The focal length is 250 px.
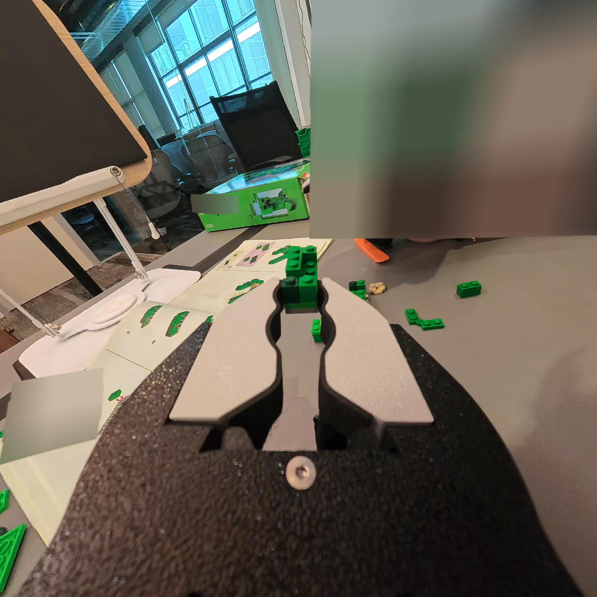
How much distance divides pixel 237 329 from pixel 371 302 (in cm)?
18.3

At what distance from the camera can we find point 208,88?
4563 millimetres

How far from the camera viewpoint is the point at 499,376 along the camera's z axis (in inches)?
6.29

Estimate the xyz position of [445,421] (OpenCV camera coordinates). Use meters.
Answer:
(0.037, 0.031, 0.063)

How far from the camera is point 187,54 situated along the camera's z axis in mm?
4341

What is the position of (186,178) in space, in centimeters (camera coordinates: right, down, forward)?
(-148.2, -158.5, 332.1)

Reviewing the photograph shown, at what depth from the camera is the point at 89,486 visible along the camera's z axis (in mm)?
51

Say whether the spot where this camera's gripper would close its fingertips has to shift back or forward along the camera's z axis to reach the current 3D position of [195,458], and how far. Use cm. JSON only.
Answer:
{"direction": "back", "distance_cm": 9.2}

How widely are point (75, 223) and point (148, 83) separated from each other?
3789 millimetres

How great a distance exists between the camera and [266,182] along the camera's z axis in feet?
1.542

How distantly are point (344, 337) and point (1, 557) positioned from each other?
0.244 metres

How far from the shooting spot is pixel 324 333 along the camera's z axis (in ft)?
0.343

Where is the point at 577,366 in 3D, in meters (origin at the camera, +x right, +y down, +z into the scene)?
(0.169, 0.041, 0.152)

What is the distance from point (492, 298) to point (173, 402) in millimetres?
247

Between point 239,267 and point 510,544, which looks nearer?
point 510,544

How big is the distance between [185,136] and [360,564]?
4.688 m

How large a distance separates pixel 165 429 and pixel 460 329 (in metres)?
0.208

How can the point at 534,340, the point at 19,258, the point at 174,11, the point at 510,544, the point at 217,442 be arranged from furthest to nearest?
the point at 174,11 → the point at 19,258 → the point at 534,340 → the point at 217,442 → the point at 510,544

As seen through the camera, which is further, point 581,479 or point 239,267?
point 239,267

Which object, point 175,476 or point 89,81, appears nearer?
point 175,476

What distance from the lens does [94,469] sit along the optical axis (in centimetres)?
5.3

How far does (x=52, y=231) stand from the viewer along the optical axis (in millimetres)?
2800

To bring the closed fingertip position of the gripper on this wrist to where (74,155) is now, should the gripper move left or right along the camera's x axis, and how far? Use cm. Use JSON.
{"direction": "left", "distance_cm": 27.0}

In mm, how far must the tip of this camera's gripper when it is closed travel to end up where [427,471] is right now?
107

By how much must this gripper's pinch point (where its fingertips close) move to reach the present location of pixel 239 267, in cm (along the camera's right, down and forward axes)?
(-9.1, -3.8, 24.4)

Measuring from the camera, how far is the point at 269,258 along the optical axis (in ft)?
1.270

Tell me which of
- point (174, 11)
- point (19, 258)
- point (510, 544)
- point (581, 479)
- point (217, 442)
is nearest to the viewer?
point (510, 544)
